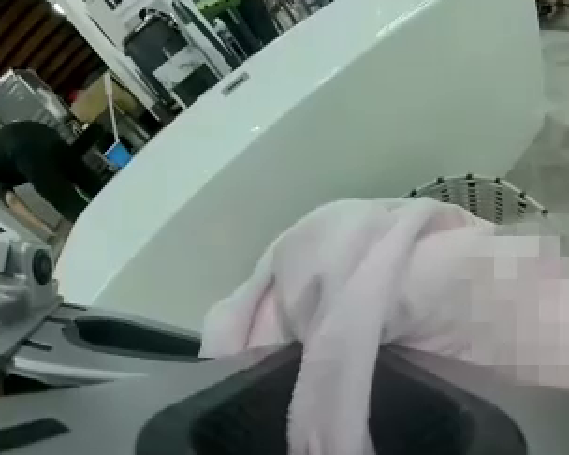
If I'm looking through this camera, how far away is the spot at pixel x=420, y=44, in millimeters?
359 mm.
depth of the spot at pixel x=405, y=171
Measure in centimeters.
47.5 cm.
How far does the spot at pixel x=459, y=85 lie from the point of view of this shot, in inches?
16.9 in.
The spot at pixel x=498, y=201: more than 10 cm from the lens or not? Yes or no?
Yes.
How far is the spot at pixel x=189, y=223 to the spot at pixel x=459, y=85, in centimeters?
52.5 cm.
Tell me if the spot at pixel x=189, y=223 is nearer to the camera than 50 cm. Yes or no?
Yes.
